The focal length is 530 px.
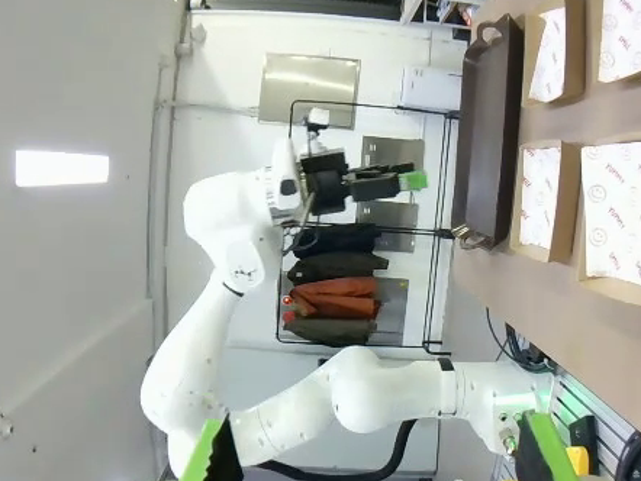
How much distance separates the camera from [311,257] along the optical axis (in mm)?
4152

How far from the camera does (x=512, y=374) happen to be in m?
0.917

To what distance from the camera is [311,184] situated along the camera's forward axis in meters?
0.704

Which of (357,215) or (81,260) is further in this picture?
(357,215)

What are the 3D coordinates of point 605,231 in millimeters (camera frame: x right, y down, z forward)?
(276, -13, 459)

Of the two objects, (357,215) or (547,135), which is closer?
(547,135)

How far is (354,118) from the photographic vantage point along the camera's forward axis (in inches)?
176.06

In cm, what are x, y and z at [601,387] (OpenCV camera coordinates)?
(28.4, 14.7, 46.5)

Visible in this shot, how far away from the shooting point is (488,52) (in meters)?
0.922

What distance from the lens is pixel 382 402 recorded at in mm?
877

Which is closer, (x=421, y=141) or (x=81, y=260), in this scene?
(x=81, y=260)

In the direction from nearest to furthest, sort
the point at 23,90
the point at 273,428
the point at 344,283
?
1. the point at 273,428
2. the point at 23,90
3. the point at 344,283

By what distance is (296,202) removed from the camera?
2.262ft

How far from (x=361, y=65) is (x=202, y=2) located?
1644 millimetres

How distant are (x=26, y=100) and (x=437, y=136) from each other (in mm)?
3285

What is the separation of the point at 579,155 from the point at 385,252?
3.888 metres

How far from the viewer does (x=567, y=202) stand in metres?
0.561

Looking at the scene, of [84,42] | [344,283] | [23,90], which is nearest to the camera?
[23,90]

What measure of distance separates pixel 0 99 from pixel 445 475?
4171 millimetres

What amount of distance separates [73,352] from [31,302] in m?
0.597

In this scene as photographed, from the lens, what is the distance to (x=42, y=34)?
2.311 m

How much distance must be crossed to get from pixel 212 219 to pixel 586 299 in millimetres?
486

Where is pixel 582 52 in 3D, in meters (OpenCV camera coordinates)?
(0.302, -0.228, 0.539)
